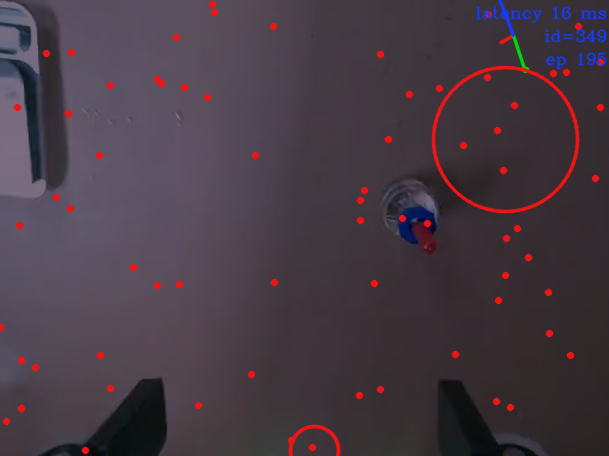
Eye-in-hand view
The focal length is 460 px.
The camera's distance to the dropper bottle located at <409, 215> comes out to 0.426 m.
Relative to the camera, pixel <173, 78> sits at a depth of 0.510 m.
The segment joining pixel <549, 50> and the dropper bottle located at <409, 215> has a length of 0.239 m.
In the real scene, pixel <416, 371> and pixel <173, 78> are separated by 0.466 m, point to point.
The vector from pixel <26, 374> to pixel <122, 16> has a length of 0.493 m.
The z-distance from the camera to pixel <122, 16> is 0.495 m.
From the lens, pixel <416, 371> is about 0.600 m away.
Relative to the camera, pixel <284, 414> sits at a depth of 0.638 m.
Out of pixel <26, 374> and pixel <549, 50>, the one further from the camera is pixel <26, 374>.
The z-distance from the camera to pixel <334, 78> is 0.494 m.
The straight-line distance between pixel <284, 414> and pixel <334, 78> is 0.448 m.
